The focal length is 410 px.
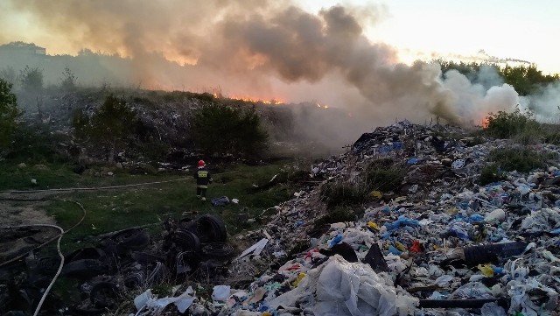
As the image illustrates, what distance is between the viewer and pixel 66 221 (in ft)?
31.0

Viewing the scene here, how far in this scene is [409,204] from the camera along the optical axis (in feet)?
25.5

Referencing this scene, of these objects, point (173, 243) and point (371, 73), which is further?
point (371, 73)

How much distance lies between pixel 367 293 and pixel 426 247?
221cm

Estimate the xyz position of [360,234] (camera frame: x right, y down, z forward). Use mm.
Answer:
(1121, 1066, 5801)

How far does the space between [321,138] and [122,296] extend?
73.2ft

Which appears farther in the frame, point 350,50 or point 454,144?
point 350,50

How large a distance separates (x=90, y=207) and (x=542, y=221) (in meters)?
9.80

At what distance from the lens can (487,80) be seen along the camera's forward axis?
2575 cm

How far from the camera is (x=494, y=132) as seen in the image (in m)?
13.7

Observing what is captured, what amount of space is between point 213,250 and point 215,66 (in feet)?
79.5

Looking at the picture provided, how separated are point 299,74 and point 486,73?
40.2ft

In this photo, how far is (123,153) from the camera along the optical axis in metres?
18.3

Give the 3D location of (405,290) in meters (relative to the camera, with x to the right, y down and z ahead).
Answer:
(1.27, 1.34, 4.20)

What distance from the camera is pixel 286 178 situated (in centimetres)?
1343

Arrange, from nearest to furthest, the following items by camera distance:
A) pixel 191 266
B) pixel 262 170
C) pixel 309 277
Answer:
pixel 309 277, pixel 191 266, pixel 262 170

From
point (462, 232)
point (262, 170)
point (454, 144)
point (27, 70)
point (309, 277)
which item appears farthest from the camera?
point (27, 70)

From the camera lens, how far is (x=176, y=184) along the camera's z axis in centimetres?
1420

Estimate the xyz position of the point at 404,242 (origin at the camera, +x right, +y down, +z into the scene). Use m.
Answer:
(1.72, 1.16, 5.71)

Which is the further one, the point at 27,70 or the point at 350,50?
the point at 27,70

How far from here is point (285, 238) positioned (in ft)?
27.7

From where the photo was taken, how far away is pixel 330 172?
1292 cm

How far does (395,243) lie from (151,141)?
16.7 meters
